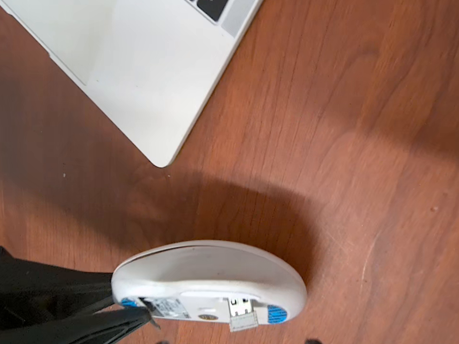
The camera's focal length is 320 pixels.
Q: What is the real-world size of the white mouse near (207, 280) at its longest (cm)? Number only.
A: 10.7
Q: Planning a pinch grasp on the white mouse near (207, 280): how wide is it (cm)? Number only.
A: 4.6
